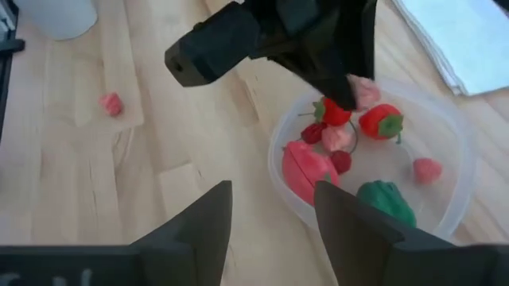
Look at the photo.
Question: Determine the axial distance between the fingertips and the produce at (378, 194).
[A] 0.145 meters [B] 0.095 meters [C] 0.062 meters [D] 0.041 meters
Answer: B

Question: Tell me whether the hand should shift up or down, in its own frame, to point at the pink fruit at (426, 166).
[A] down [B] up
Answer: A

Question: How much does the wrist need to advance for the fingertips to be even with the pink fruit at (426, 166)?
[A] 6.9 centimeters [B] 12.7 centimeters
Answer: B

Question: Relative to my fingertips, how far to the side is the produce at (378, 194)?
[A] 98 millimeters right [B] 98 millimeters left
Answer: A

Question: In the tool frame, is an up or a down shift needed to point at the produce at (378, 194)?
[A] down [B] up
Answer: A

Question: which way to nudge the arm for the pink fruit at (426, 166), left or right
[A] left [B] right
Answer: B

